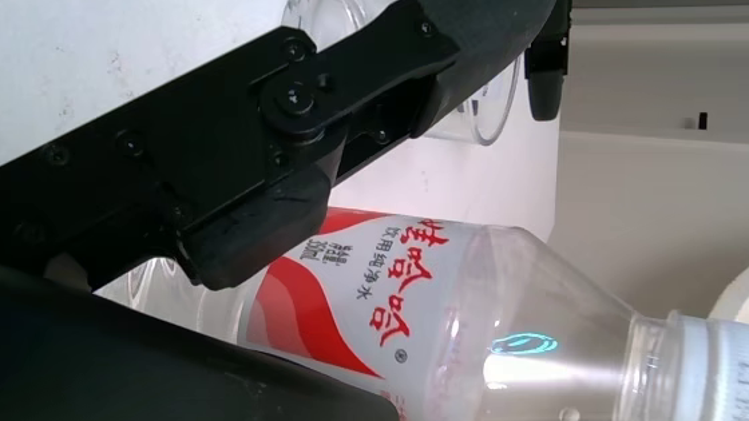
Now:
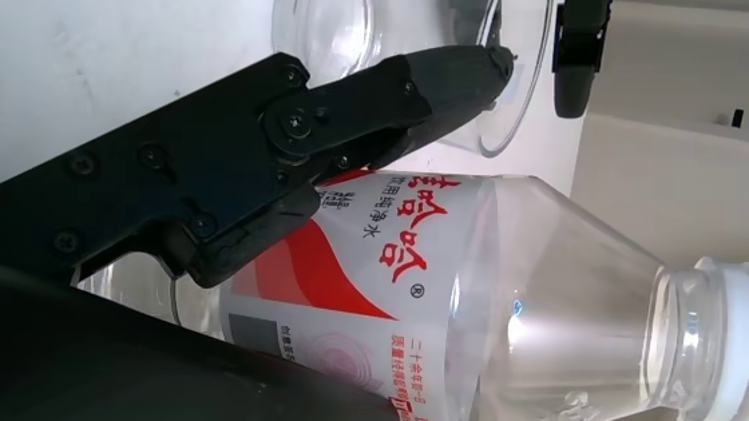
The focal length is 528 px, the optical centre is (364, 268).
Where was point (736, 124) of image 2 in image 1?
[702, 127]
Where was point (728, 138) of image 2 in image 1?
[696, 141]
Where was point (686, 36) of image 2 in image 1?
[644, 51]
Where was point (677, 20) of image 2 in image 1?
[634, 37]
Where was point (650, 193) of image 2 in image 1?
[630, 197]
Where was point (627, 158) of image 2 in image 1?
[605, 167]
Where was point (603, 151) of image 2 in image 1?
[581, 163]
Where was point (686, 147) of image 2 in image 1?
[659, 152]
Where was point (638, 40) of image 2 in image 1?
[601, 58]
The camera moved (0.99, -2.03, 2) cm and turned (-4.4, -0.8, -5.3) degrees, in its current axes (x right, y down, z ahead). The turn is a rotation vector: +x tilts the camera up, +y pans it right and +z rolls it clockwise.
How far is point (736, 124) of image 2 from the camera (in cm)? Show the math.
Match in image 1: (702, 127)
Lens distortion: small
Corrected for the turn = (702, 127) rotated by (4.4, 0.8, 5.3) degrees = (734, 115)
Shift in y = 115 - 124 = -9 px, too small to triangulate
Depth by eye ≈ 76.8 cm
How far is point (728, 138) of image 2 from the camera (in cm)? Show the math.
Match in image 1: (696, 141)
Lens distortion: small
Corrected for the turn = (696, 141) rotated by (4.4, 0.8, 5.3) degrees = (726, 129)
Shift in y = 129 - 138 = -9 px, too small to triangulate
Depth by eye ≈ 75.4 cm
